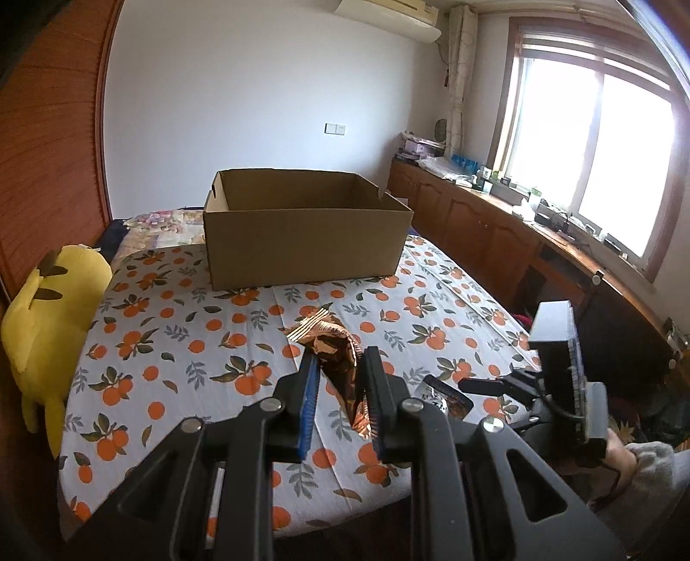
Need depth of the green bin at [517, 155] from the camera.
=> There isn't a green bin in this view.
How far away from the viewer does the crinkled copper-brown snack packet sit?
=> 11.3 centimetres.
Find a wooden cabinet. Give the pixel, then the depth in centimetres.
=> [500, 218], 132.5 centimetres
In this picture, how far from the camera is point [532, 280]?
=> 126.2 centimetres.
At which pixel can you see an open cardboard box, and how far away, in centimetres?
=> [302, 226], 34.1 centimetres
